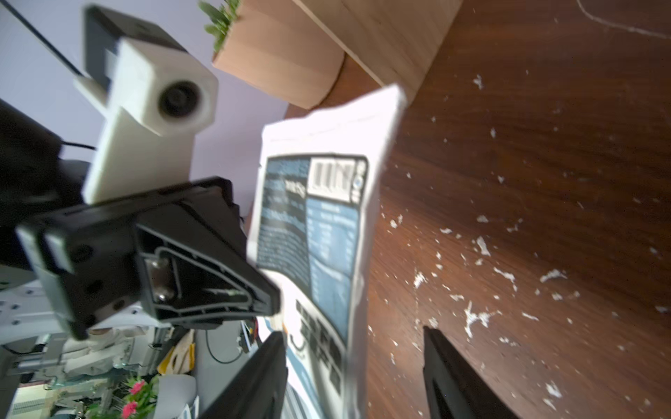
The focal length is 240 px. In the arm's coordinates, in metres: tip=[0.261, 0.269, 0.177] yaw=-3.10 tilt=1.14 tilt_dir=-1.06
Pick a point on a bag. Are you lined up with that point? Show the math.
Bag: at (325, 153)
Where the gripper would land, going straight down: (343, 344)
Gap right in the picture ≈ 0.021 m (measured in the arm's xy plane; from this camera angle, the point appears left of the landing spot)
Gap up in the picture ≈ 0.059 m
Picture right, in the arm's axes = (cos(yaw), sin(yaw)) = (cos(-3.10), sin(-3.10)) = (-0.999, -0.042)
Picture up, in the arm's axes = (-sin(yaw), cos(yaw)) = (0.042, -0.999)
Move = gap right × picture right + gap up × picture up = 0.021 × (-0.999, -0.042) + 0.059 × (0.042, -0.999) = (-0.019, -0.060) m
New position = tip + move = (0.261, 0.269) + (-0.019, -0.060) = (0.242, 0.209) m
Distance to move = √((-0.019)² + (-0.060)²) = 0.063 m
Lined up (within 0.02 m)? 0.063 ≥ 0.02, so no
